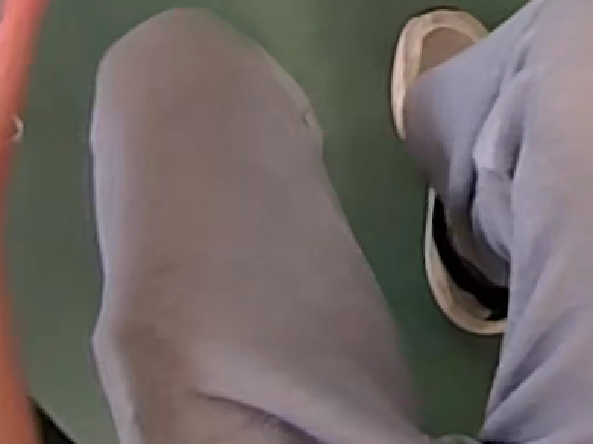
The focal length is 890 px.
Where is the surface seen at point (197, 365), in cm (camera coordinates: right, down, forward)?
(-5.7, 8.0, 50.7)

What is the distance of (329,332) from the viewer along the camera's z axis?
558 millimetres

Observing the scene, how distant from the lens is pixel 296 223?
1.903ft

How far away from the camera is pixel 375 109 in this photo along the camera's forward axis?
33.94 inches

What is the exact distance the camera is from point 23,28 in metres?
0.443

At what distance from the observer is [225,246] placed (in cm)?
54.8

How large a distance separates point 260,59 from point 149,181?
5.05 inches

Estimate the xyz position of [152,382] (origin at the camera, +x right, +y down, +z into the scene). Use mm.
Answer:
(-86, 93, 527)

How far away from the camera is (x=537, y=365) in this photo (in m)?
0.433

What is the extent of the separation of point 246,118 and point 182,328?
14.8 cm

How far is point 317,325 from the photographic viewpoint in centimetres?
55.8

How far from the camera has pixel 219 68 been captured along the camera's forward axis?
584mm

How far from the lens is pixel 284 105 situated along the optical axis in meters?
0.608

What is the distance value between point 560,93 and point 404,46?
464mm

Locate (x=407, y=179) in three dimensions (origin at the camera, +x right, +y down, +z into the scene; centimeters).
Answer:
(10.4, -4.3, 87.2)

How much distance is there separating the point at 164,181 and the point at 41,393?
34.8cm
